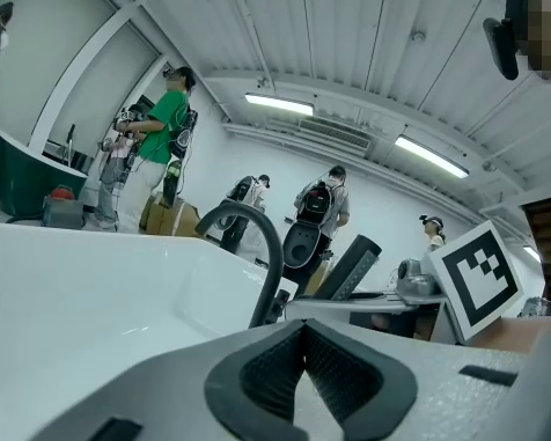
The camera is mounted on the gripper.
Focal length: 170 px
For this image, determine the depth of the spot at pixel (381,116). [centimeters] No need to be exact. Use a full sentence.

In camera coordinates, the spot at pixel (381,116) has a depth of 214 cm.

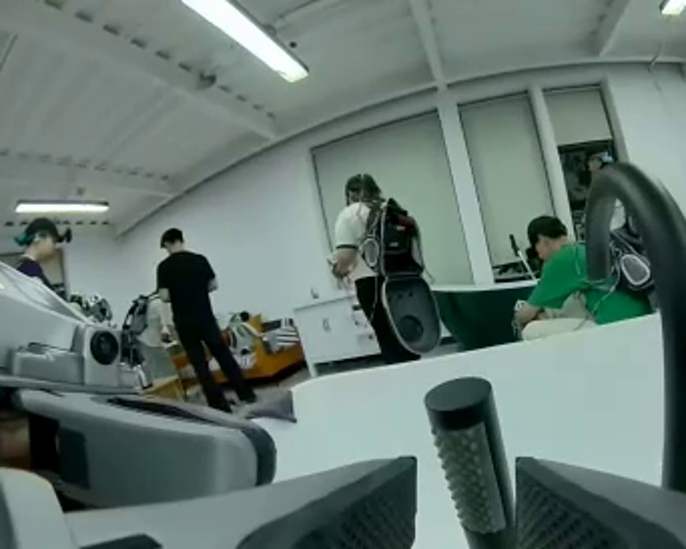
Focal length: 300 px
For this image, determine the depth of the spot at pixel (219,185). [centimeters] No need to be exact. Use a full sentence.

In camera coordinates, the spot at pixel (219,185) has a depth of 449 cm.

